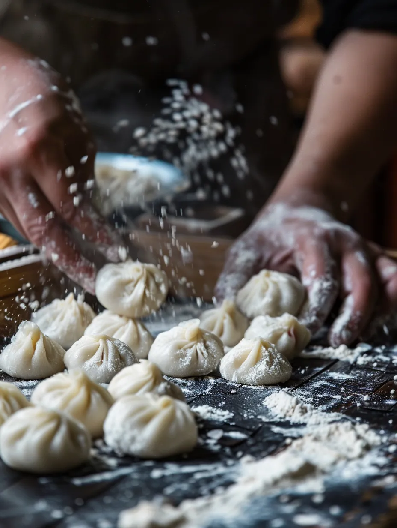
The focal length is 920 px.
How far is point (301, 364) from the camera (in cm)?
62.1
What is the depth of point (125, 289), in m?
0.640
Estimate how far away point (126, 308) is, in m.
0.640
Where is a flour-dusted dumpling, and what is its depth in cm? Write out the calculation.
Location: (151, 427)
Edges: (103, 424), (196, 428)
Apparent size = √((196 - 103)² + (428 - 424)²) = 93 px
True size ≈ 4.9 cm
Depth = focal length · true size / apparent size = 920 · 4.9 / 93 = 48.5 cm
